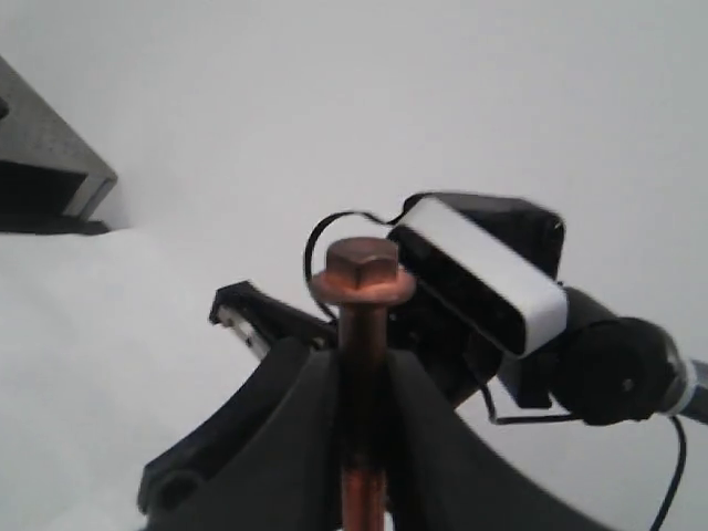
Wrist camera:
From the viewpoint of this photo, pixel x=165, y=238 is 82 cm away.
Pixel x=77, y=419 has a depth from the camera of 51 cm.
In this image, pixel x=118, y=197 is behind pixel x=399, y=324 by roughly 58 cm.
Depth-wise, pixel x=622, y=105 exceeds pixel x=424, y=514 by 64 cm.
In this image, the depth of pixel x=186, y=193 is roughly 82 cm.
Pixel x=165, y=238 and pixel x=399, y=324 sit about 64 cm from each other.
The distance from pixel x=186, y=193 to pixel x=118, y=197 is 11 cm.
